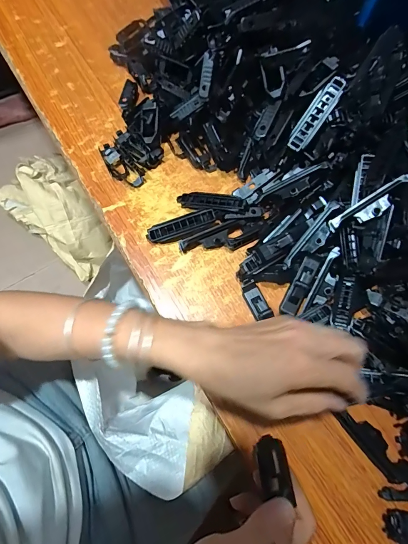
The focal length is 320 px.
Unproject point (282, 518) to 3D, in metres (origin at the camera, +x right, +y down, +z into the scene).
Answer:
(0.053, 0.168, 0.216)

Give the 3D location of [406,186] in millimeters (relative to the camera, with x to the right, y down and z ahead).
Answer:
(194, -82, 307)

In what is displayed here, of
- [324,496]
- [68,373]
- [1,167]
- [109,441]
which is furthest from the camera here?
[1,167]

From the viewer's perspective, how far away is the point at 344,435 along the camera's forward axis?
0.304 meters

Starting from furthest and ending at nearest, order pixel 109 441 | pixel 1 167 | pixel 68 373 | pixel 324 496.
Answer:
pixel 1 167
pixel 68 373
pixel 109 441
pixel 324 496

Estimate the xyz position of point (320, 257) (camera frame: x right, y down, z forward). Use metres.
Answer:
(0.119, -0.015, 0.328)

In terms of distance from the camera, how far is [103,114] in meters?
0.401

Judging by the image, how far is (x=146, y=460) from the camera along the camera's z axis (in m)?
0.356

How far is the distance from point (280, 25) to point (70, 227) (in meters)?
0.654

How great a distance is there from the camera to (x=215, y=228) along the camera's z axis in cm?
34.4

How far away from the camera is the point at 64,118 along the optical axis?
15.55 inches

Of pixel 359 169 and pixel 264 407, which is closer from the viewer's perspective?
pixel 264 407

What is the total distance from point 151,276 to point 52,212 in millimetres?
544

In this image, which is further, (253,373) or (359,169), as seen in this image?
(359,169)

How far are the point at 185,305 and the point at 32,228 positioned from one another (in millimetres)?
759

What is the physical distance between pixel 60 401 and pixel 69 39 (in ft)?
1.568

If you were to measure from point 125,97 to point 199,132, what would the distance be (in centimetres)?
9.7

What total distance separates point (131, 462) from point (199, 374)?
0.196 m

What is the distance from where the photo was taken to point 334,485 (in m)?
0.291

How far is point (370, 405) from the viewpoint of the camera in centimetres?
31.4

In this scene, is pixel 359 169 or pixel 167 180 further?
pixel 167 180

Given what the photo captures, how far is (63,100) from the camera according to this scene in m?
0.402

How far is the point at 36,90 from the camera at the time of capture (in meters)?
0.406
